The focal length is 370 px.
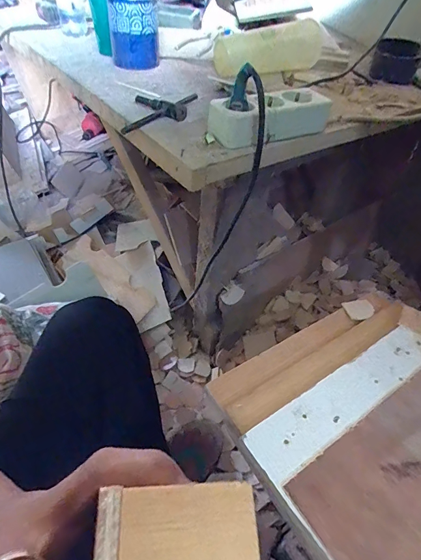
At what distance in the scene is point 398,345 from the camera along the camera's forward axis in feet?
1.581

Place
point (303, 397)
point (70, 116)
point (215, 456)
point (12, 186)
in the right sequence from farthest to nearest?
point (70, 116) → point (12, 186) → point (215, 456) → point (303, 397)

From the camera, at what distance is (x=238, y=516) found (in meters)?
0.110

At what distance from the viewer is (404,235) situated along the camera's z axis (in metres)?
1.057

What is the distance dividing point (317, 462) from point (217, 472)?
0.437 meters

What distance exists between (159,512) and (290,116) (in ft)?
1.487

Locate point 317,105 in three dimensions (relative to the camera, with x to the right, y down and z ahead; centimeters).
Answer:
(13.5, -22.2, 46.1)

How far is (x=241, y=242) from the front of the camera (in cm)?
73.4

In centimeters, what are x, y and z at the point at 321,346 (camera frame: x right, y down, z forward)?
(15.1, 9.0, 50.1)

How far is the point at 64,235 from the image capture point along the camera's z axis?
120.1 centimetres

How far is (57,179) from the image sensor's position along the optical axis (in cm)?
139.4

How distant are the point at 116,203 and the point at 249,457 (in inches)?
42.53

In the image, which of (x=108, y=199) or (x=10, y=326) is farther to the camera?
(x=108, y=199)

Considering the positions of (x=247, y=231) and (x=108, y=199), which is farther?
(x=108, y=199)

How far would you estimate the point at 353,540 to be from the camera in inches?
12.57

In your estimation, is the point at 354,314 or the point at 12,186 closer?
the point at 354,314

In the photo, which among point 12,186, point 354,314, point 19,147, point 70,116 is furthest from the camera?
point 70,116

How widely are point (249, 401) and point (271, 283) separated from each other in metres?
0.452

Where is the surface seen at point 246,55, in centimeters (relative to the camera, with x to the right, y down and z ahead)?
(6.3, -38.8, 62.4)

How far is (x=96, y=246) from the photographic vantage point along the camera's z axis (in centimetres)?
111.0

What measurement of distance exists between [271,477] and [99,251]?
0.878 m

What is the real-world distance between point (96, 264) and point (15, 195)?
0.406m

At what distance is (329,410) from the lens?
0.410 metres
